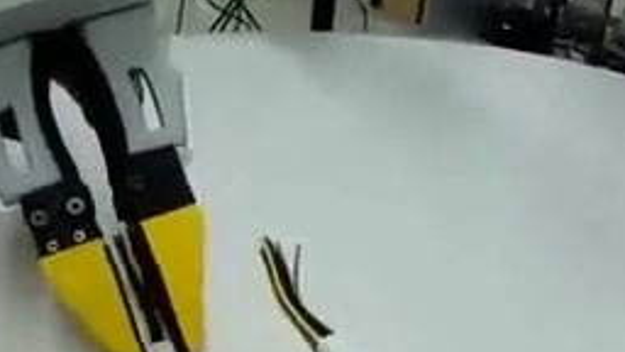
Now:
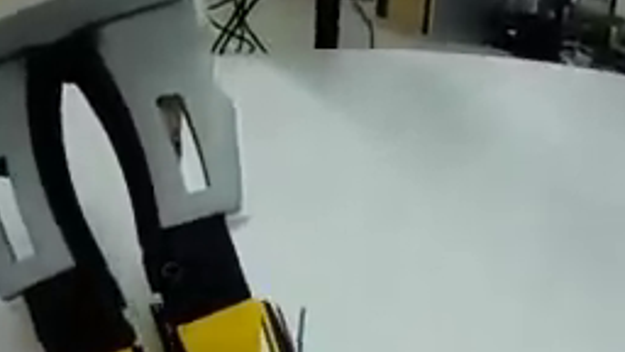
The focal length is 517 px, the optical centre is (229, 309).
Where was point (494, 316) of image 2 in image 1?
[468, 262]
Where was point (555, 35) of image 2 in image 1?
[549, 32]
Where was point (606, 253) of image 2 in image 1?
[576, 220]
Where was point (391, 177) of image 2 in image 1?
[379, 144]
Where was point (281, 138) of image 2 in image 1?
[279, 107]
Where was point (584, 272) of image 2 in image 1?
[553, 233]
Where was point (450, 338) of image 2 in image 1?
[428, 276]
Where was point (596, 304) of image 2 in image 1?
[563, 260]
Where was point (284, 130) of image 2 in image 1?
[281, 101]
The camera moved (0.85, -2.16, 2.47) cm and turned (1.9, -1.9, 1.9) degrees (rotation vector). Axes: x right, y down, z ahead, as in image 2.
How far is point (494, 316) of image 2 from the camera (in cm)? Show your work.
Same point in image 1: (468, 262)
Lens distortion: too large to triangulate
Estimated depth ≈ 19.6 cm
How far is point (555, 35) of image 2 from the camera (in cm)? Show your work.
Same point in image 1: (549, 32)
Lens distortion: too large to triangulate
Estimated depth ≈ 358.8 cm
